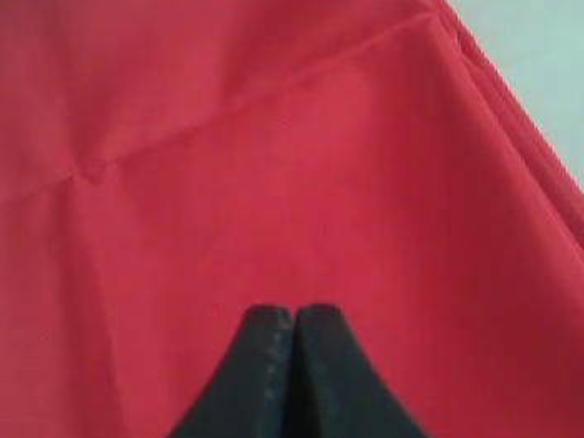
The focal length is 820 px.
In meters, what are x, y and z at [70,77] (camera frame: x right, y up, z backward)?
(-0.117, 0.075, -0.429)

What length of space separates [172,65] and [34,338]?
0.491 ft

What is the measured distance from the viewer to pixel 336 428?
0.086m

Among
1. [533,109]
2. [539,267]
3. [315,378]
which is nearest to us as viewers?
[315,378]

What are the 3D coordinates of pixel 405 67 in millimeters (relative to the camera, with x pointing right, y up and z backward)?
(55, 73, -393)

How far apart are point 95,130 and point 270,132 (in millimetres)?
92

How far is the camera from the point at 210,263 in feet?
1.251

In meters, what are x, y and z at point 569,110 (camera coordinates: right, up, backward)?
(0.131, 0.051, -0.385)

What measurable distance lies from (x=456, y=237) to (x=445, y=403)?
0.069 m

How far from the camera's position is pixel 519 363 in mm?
328

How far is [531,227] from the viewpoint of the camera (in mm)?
342

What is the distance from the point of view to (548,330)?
327mm

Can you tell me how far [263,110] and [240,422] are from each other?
32.9 centimetres

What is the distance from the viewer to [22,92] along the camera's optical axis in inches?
16.96

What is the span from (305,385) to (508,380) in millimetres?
248

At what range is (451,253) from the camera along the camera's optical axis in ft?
1.162

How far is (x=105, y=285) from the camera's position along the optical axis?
0.385m

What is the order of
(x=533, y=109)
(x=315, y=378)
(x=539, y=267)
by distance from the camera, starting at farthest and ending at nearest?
(x=533, y=109)
(x=539, y=267)
(x=315, y=378)

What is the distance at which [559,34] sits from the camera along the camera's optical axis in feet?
1.323

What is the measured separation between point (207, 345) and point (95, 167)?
112 millimetres

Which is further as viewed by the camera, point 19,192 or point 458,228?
point 19,192

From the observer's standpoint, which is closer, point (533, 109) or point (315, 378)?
point (315, 378)
